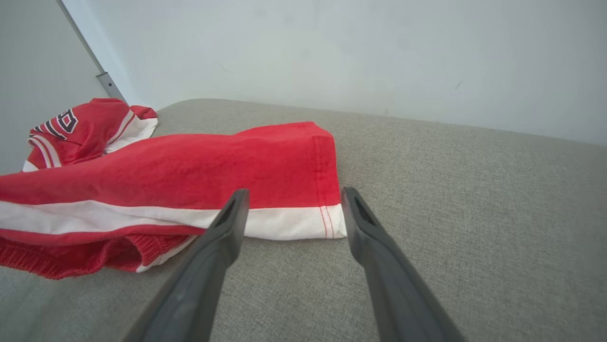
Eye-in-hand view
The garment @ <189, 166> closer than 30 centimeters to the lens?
Yep.
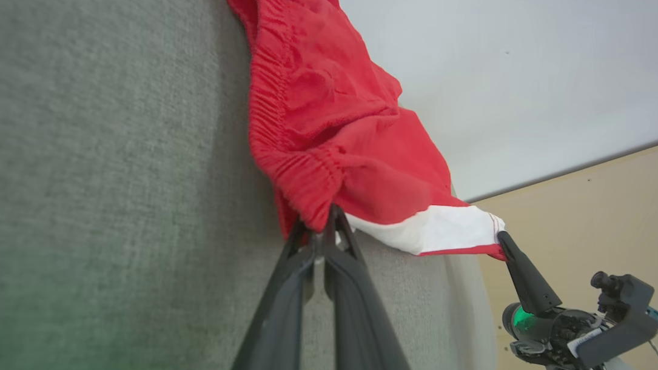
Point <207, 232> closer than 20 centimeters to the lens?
Yep.
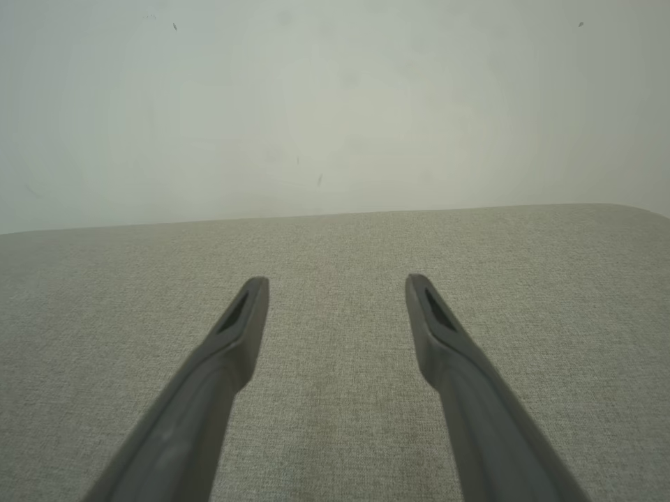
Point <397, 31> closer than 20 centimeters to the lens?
Nope.
